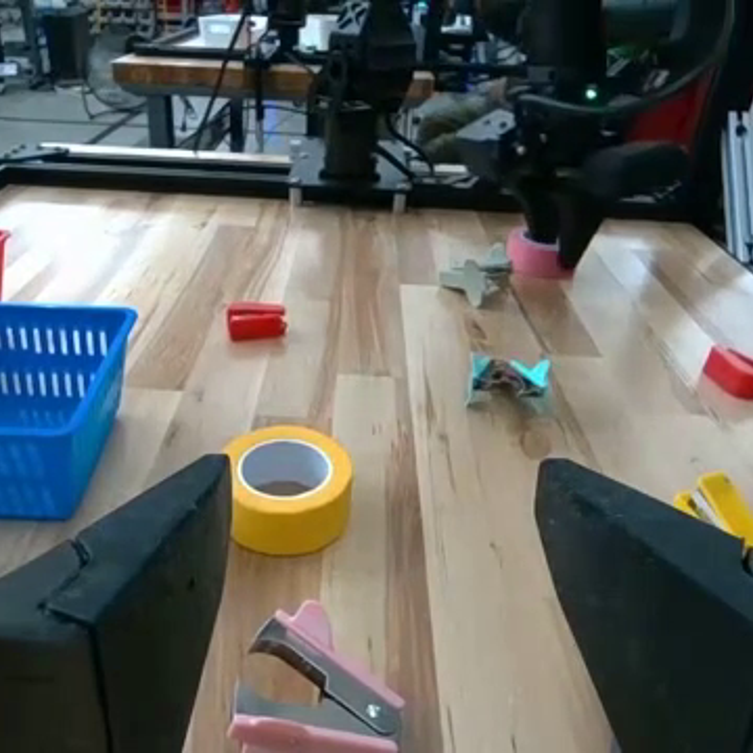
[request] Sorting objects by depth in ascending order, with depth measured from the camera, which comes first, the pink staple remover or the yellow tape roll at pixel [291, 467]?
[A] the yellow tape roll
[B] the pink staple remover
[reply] [B] the pink staple remover
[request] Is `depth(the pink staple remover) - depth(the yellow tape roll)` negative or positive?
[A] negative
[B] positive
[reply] [A] negative
